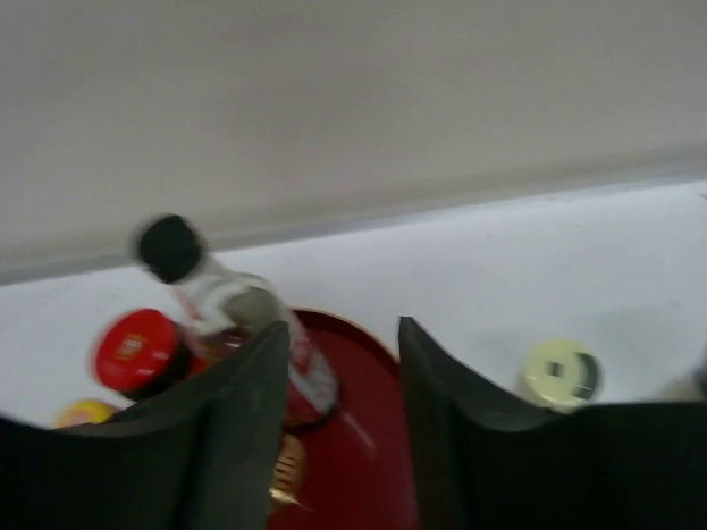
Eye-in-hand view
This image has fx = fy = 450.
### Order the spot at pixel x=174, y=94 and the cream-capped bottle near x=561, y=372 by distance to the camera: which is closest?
The cream-capped bottle near x=561, y=372

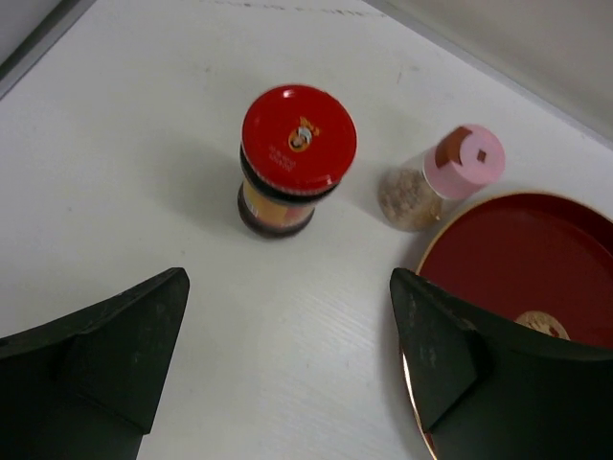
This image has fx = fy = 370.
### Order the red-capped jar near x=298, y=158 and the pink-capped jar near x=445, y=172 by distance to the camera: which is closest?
The red-capped jar

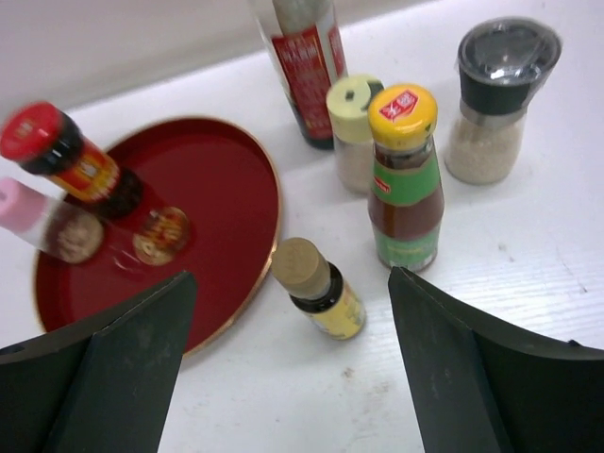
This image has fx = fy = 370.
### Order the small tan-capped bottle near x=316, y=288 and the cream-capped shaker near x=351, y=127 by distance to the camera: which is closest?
The small tan-capped bottle

